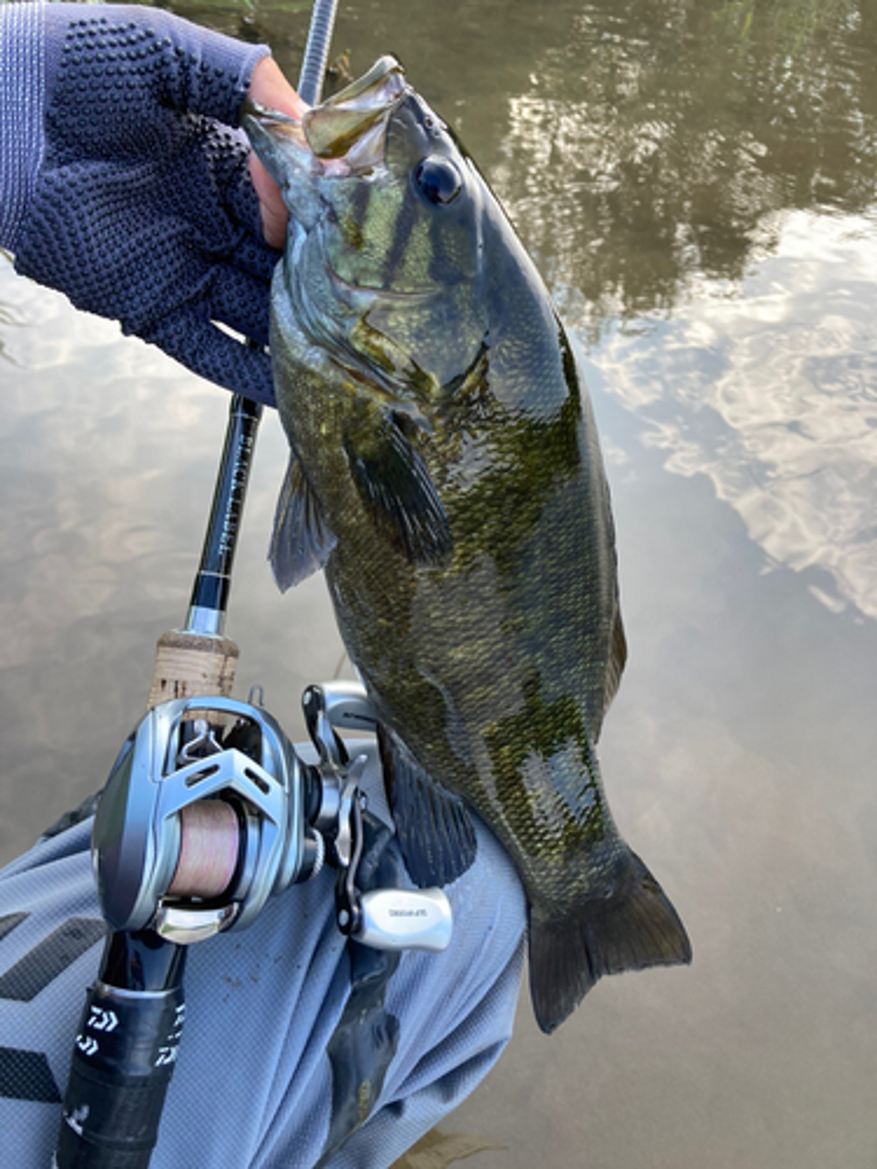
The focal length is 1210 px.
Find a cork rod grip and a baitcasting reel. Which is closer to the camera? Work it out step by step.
Cork rod grip: pixel (192, 667), depth ≈ 44.9 cm
Baitcasting reel: pixel (246, 824), depth ≈ 35.1 cm
Compare the depths: 35.1 < 44.9
Answer: baitcasting reel
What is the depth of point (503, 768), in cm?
42.6
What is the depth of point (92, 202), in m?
0.42
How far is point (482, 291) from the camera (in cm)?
38.6
